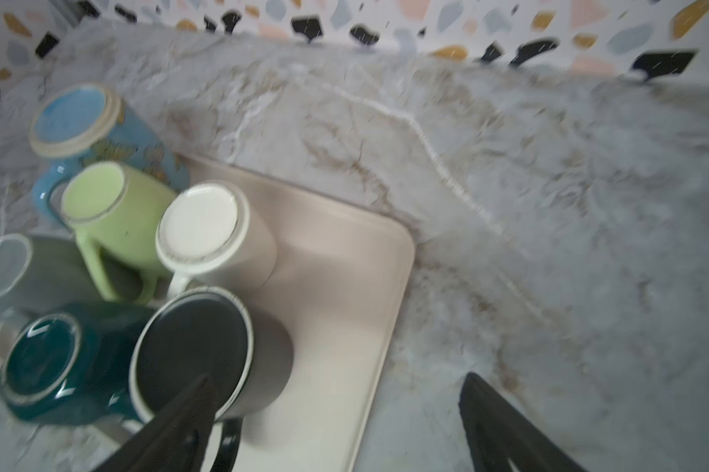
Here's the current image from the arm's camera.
1. Tell me which is closer to the gripper: the black mug at (193,338) or the tray at (334,255).
black mug
